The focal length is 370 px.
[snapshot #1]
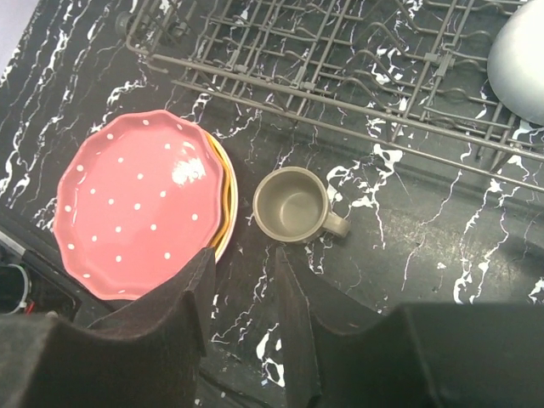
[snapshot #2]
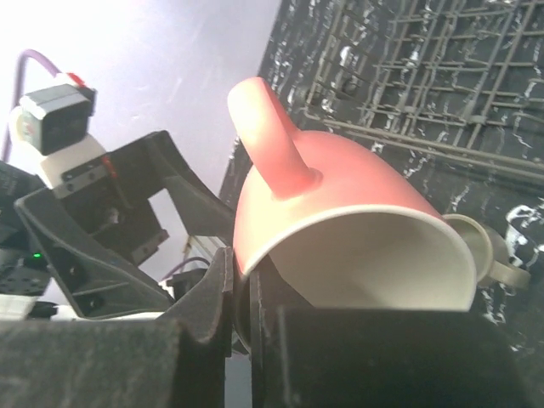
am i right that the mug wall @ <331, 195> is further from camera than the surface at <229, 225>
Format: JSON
{"estimate": false}

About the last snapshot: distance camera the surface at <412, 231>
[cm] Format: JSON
{"estimate_cm": 15.0}

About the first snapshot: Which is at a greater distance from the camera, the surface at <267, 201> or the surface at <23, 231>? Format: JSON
{"estimate": "surface at <23, 231>"}

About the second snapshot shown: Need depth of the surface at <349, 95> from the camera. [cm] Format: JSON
{"estimate_cm": 54.5}

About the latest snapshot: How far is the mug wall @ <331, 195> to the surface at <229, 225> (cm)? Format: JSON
{"estimate_cm": 20.6}

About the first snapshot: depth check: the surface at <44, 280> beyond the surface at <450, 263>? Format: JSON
{"estimate": true}

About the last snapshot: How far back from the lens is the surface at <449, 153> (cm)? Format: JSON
{"estimate_cm": 41.1}

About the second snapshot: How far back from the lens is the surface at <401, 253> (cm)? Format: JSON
{"estimate_cm": 15.7}

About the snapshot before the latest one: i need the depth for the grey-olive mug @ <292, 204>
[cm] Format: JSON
{"estimate_cm": 36.7}

